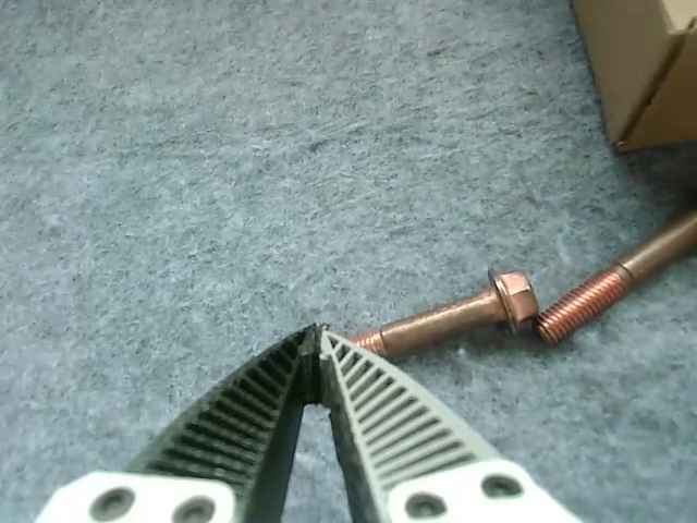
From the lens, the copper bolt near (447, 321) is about 14.6 cm away.
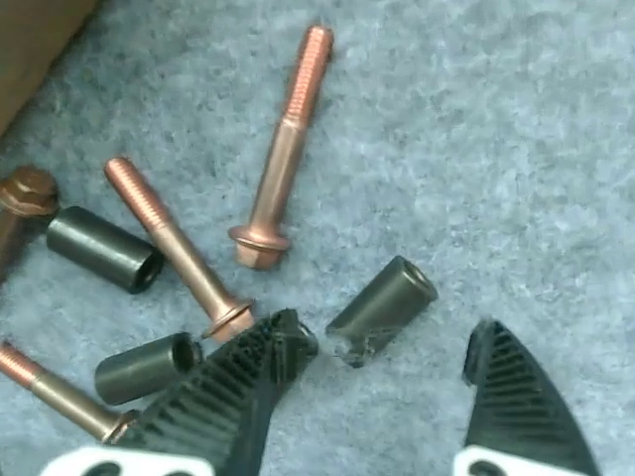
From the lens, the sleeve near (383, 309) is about 13.7 cm away.
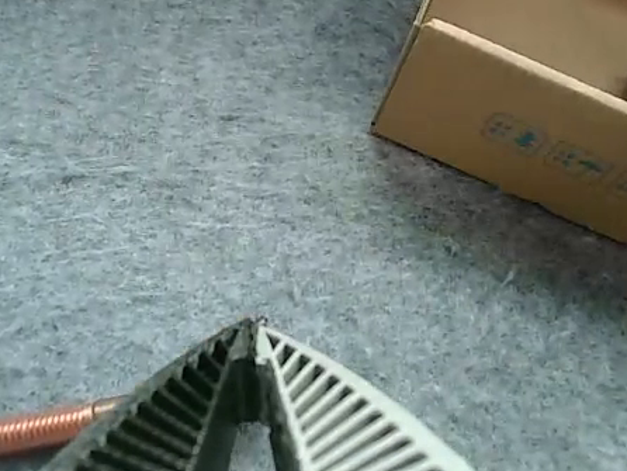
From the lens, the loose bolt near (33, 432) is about 15.8 cm away.
